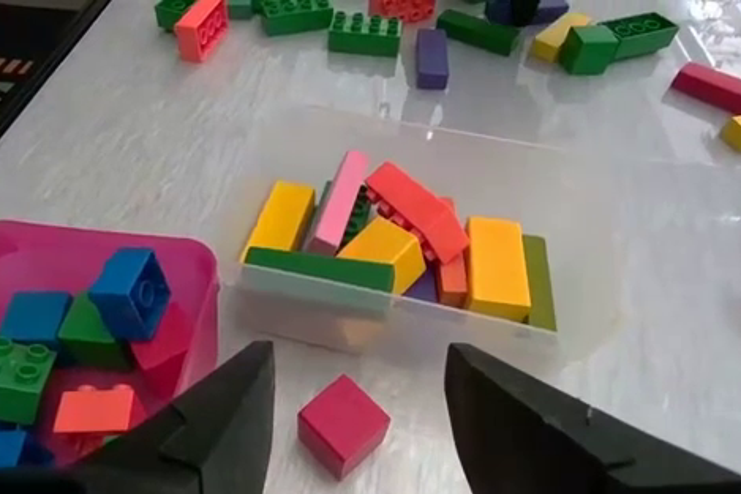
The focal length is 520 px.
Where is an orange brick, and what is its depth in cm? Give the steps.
Location: (95, 411)
Endpoints: (97, 390), (97, 433)
Apparent size = 433 - 390 = 43 px
Physical size ≈ 1.9 cm
Depth = focal length × physical size / apparent size = 520 × 1.9 / 43 = 23.0 cm
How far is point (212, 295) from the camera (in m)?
0.237
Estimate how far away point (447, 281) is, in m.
0.278
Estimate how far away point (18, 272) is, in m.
0.266
